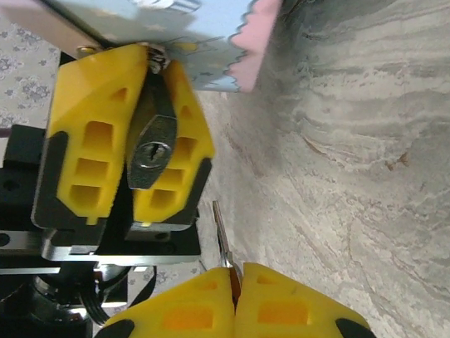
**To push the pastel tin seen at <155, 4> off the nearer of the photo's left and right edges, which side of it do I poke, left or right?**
Right.

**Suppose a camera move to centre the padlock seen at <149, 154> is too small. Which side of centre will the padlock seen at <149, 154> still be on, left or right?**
Left.

